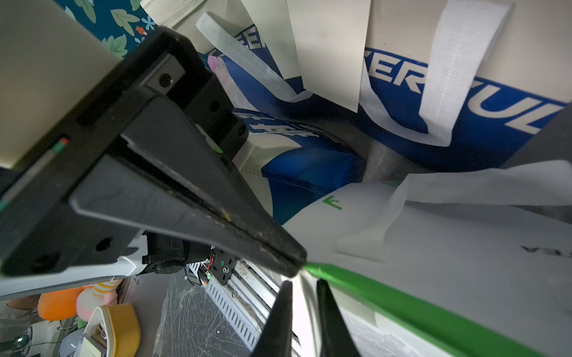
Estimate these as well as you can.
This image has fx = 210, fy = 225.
Find out if the spot at column 316, row 80 is farther than 400 millimeters from the camera
No

The spot at column 500, row 76 closer than 70 millimeters to the lens?
No

What distance separates the spot at column 301, row 293 from the camera, in mm?
100 millimeters

nearer the camera? the spot at column 426, row 22 or the spot at column 251, row 78
The spot at column 426, row 22

What's the distance to the spot at column 537, row 52 from the camera position, in mm?
86 millimeters

I'd like the distance from the camera to the spot at column 177, row 58. Report lengths in mm.
110 millimeters

What is the Euclidean distance between the spot at column 500, row 76 and the spot at column 537, row 52, in mm?
18 millimeters

